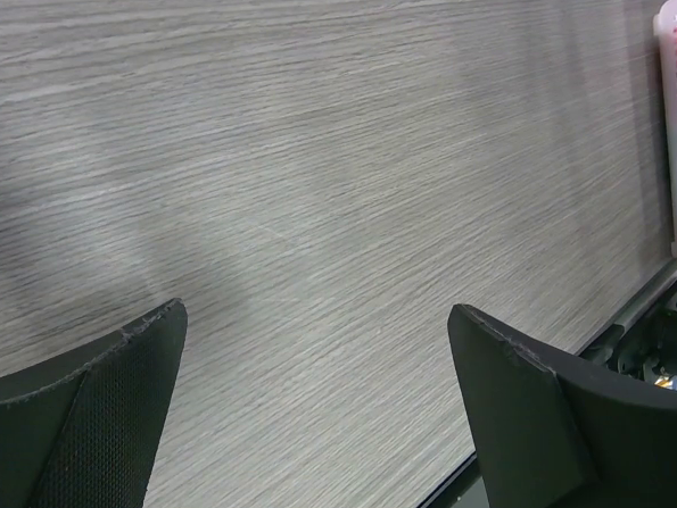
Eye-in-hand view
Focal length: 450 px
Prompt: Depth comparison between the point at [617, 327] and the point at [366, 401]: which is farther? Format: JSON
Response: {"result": "point at [617, 327]"}

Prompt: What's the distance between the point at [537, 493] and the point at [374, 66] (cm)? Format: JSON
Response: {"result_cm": 20.8}

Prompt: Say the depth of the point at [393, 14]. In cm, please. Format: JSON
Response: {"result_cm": 24.2}

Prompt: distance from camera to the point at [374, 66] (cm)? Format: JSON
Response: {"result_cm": 23.5}

